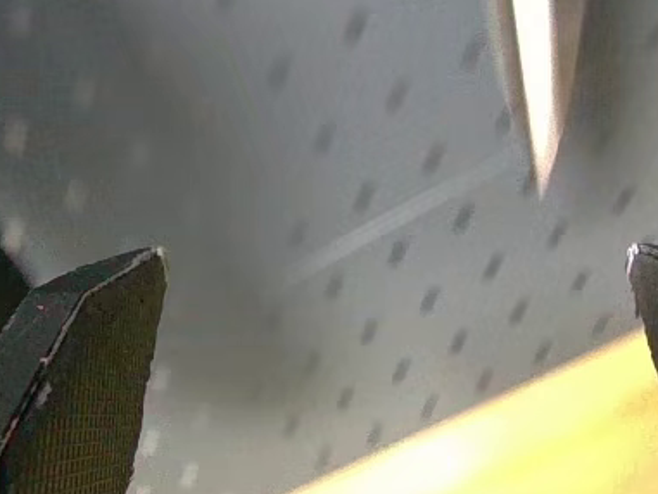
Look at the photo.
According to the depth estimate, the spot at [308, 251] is 21.0 cm from the camera.
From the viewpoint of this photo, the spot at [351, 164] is 19.3 cm away.
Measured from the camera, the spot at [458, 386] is 25.7 cm away.
